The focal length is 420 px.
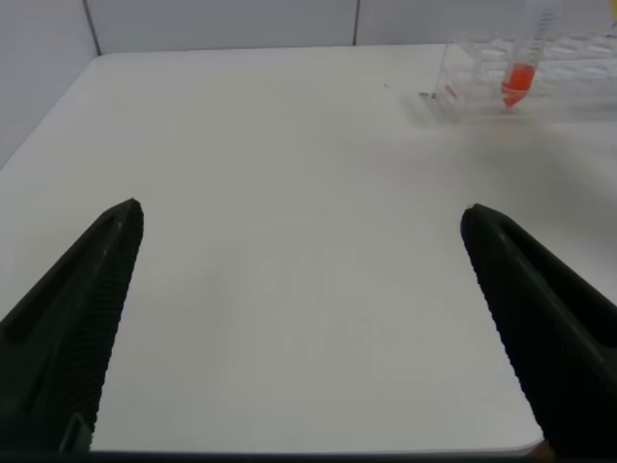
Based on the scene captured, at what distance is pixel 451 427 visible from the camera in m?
0.230

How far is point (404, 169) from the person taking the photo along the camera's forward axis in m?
0.403

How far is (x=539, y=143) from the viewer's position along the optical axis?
445 millimetres

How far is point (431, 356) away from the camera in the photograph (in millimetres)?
261

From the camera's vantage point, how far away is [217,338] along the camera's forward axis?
25.8 cm

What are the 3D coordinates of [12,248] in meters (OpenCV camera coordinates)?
(-0.233, 0.014, 0.302)

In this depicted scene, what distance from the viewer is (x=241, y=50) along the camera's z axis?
24.03 inches

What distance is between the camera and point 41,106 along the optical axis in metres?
0.443

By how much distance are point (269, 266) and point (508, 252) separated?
0.220m

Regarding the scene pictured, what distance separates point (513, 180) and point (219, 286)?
0.283m

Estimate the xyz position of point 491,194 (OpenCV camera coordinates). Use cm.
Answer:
(15.8, -3.2, 38.0)

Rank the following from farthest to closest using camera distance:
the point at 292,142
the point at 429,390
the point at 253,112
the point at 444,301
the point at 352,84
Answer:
the point at 352,84
the point at 253,112
the point at 292,142
the point at 444,301
the point at 429,390

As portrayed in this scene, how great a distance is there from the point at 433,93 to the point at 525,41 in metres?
0.111

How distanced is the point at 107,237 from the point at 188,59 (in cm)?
56.1

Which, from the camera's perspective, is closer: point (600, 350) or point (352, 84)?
point (600, 350)

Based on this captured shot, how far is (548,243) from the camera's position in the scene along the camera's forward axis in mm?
340

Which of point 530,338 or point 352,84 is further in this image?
point 352,84
